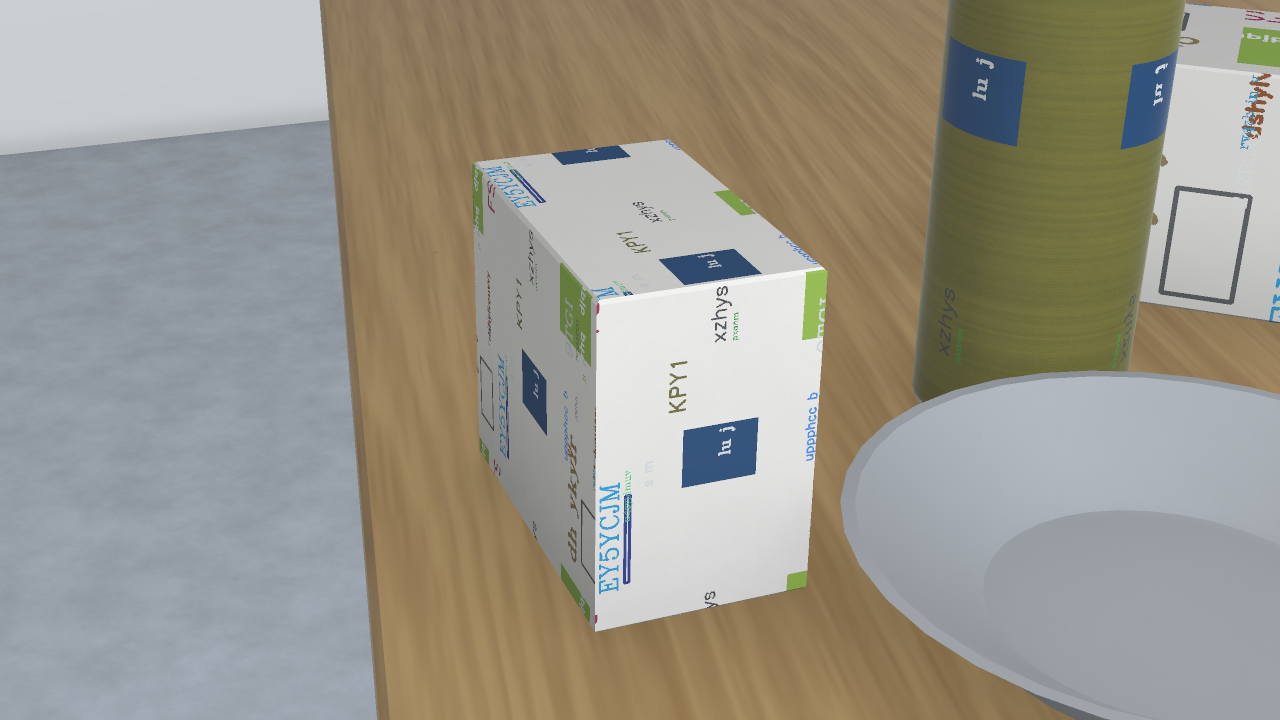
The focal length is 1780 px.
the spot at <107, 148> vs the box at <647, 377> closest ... the box at <647, 377>
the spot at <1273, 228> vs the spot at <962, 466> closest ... the spot at <962, 466>
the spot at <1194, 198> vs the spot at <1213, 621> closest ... the spot at <1213, 621>
